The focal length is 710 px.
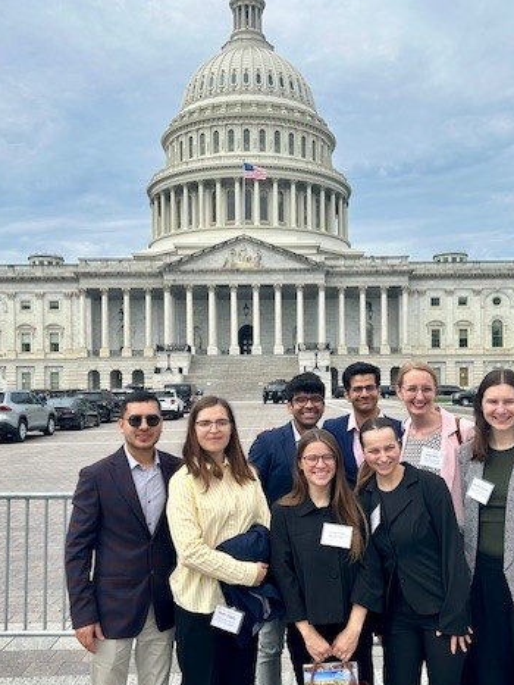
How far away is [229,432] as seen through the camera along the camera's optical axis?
4.24 metres

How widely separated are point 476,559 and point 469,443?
0.73 meters

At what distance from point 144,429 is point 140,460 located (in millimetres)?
226

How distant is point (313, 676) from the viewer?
3.92 metres

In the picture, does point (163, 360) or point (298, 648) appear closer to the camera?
point (298, 648)

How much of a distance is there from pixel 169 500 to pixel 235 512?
0.40 meters

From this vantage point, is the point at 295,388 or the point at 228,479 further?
the point at 295,388

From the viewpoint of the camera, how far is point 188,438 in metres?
4.30

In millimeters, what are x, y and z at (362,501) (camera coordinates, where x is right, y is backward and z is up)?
(630, -4219, -959)

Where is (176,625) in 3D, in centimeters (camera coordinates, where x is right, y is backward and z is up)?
(-48, -424, -170)

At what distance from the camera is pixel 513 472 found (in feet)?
13.7

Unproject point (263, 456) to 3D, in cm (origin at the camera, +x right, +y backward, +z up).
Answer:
(5, -522, -84)

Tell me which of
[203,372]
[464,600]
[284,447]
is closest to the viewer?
[464,600]

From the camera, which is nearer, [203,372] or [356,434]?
[356,434]

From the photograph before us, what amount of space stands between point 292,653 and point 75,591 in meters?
1.35

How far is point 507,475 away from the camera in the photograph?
4234 millimetres

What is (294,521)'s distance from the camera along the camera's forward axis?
409 centimetres

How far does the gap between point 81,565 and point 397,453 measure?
1.97 m

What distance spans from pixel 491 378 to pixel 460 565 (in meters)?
1.15

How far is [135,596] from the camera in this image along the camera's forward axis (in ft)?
13.8

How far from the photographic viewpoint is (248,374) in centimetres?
7380

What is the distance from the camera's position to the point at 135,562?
4.27m

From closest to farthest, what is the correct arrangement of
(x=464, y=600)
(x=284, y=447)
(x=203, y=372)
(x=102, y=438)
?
(x=464, y=600) → (x=284, y=447) → (x=102, y=438) → (x=203, y=372)
